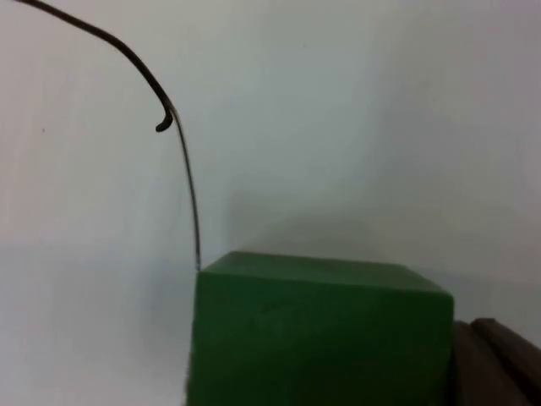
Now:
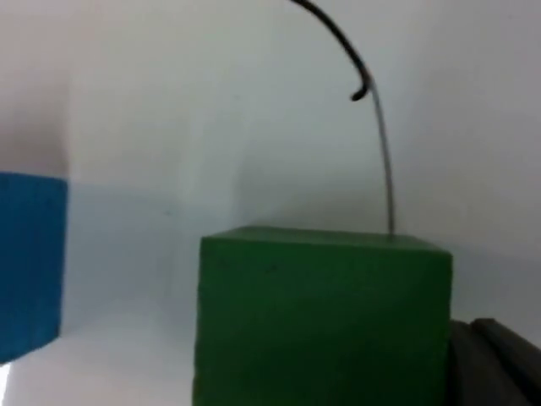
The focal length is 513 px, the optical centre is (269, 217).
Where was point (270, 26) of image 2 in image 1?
[75, 60]
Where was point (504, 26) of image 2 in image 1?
[297, 55]
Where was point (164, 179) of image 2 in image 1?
out of view
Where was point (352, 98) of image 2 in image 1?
[157, 129]
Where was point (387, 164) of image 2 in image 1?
[196, 192]
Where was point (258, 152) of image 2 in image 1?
[70, 185]
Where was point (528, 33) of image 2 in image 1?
[320, 61]
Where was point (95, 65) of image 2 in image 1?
out of view
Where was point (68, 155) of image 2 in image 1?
out of view
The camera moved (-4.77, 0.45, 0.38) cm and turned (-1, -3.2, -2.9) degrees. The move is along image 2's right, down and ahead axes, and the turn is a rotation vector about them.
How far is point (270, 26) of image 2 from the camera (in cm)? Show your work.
Match in image 1: (75, 60)
Lens distortion: small
Without the rotation = (75, 60) rotated by (1, 3.2, 2.9) degrees = (114, 44)
Disparity in x = 114 - 270 = -156 px
Pixels from centre = 114 - 269 = -155 px
Depth = (focal length * move right - pixels from centre * move ahead) / disparity = (513 * (-4.77) - (-155) * 0.38) / (-156) = (-2447.01 - (-58.9)) / (-156) = -2388.11 / (-156) = 15.3 cm
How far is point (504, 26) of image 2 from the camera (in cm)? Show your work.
Match in image 1: (297, 55)
Lens distortion: small
Without the rotation = (297, 55) rotated by (1, 3.2, 2.9) degrees = (335, 47)
Disparity in x = 335 - 504 = -169 px
Pixels from centre = 335 - 269 = 66 px
Depth = (focal length * move right - pixels from centre * move ahead) / disparity = (513 * (-4.77) - 66 * 0.38) / (-169) = (-2447.01 - 25.08) / (-169) = -2472.09 / (-169) = 14.6 cm
